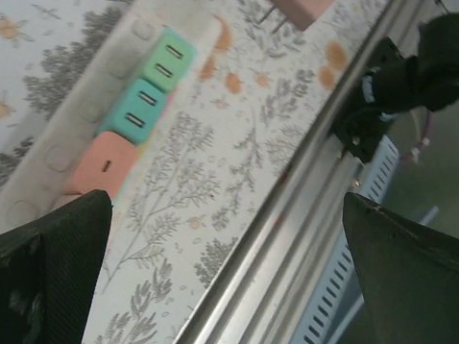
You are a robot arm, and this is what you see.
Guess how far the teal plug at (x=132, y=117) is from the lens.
approximately 23.7 cm
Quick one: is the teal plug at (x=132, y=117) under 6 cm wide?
yes
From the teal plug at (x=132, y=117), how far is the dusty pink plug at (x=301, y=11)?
approximately 13.5 cm
